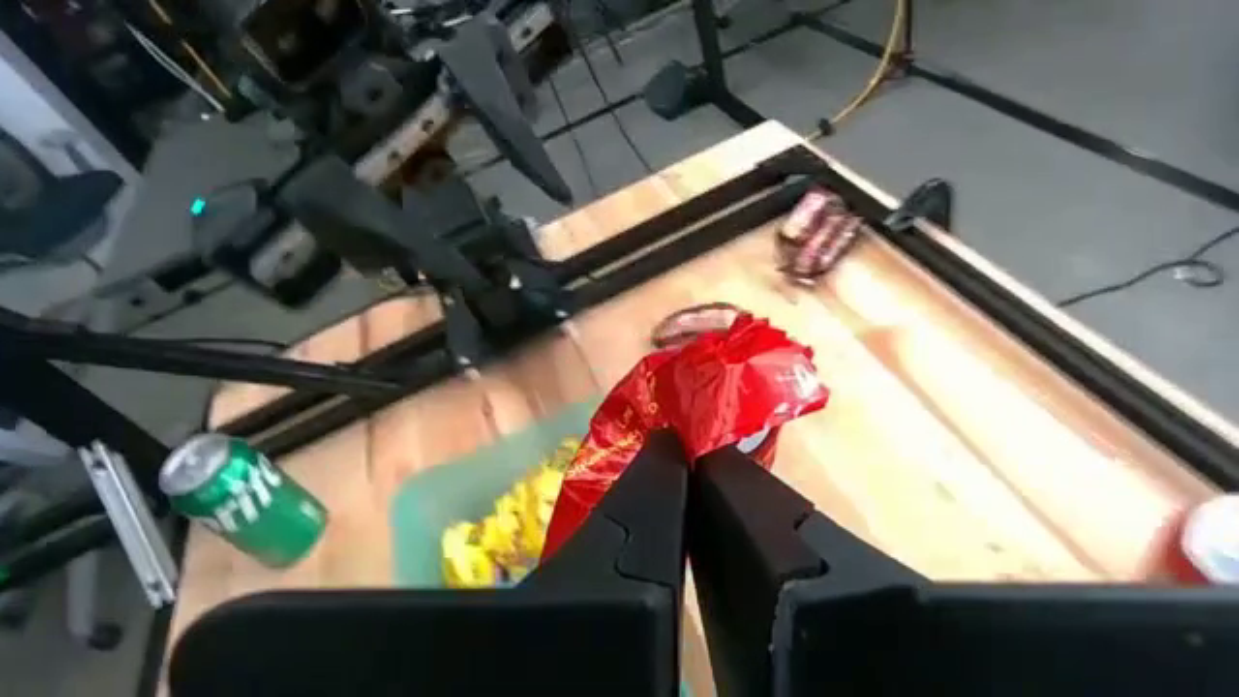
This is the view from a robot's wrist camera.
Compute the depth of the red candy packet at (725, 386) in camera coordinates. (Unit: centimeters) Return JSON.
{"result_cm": 10.2}

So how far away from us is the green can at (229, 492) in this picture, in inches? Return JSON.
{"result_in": 18.4}

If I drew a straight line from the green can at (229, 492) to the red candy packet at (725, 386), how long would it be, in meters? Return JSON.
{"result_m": 0.494}

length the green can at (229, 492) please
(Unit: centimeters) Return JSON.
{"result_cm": 13.1}

